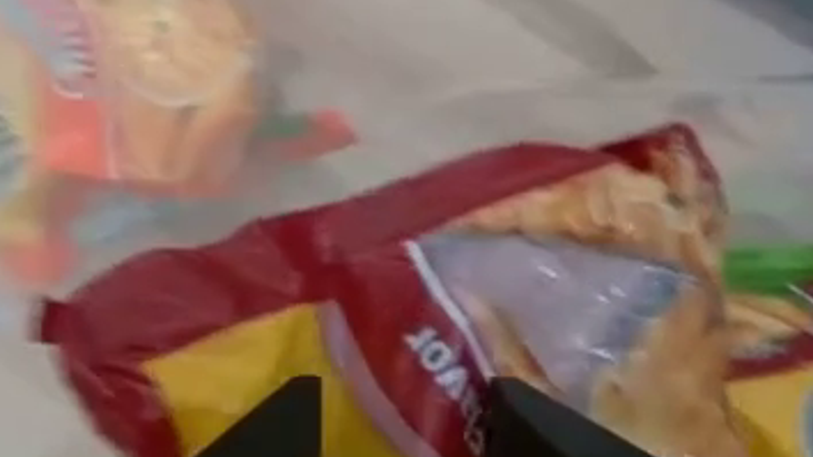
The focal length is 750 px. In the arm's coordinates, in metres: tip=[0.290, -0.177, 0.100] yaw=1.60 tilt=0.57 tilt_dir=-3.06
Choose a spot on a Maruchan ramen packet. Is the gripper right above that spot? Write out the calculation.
Maruchan ramen packet: at (522, 265)
Spot straight below the gripper: (406, 406)
Gap right in the image ≈ 0.019 m
Gap up in the image ≈ 0.022 m
Image right, in the arm's axes = (cos(yaw), sin(yaw)) = (cos(1.60), sin(1.60)) = (-0.029, 1.000)
Image up, in the arm's axes = (-sin(yaw), cos(yaw)) = (-1.000, -0.029)
Move = gap right * image right + gap up * image up = 0.019 * (-0.029, 1.000) + 0.022 * (-1.000, -0.029) = (-0.023, 0.018) m
Target = tip + move = (0.290, -0.177) + (-0.023, 0.018) = (0.267, -0.159) m
Distance to move = sqrt((-0.023)^2 + 0.018^2) = 0.029 m
Lined up (within 0.02 m)? 0.029 >= 0.02, so no
